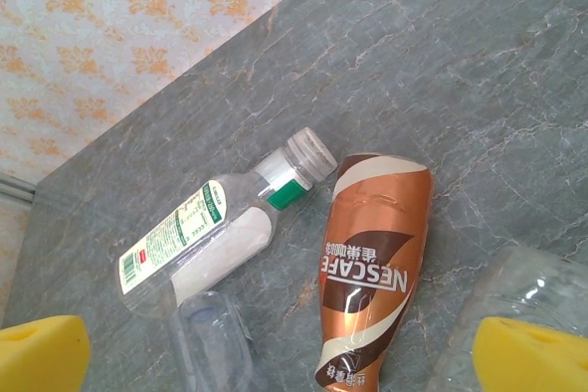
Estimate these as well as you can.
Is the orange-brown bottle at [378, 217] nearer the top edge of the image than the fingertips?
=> yes
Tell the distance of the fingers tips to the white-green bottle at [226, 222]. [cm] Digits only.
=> 19.6
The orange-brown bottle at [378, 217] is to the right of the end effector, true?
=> yes
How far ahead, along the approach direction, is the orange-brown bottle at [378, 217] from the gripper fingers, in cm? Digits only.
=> 11.6
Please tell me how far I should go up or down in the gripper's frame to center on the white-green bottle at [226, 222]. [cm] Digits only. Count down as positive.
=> 7.4
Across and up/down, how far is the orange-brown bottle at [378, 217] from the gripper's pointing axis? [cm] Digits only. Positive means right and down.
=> 5.4, 3.5
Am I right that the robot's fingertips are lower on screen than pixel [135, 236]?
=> yes
